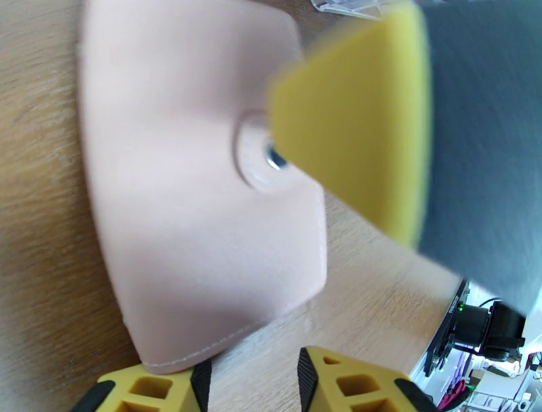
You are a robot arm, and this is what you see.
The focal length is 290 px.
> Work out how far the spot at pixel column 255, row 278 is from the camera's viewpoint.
Close to 8.8 cm.
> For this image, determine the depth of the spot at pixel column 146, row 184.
I'd say 6.5 cm.
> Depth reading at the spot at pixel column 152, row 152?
It's roughly 6.5 cm from the lens.
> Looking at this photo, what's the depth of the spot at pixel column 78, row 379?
Around 6.3 cm.
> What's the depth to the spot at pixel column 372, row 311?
15.8 cm.
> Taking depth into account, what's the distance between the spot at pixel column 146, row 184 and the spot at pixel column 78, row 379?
Somewhere around 6.6 cm.
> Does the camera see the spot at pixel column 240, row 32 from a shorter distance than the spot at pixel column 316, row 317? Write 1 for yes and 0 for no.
1
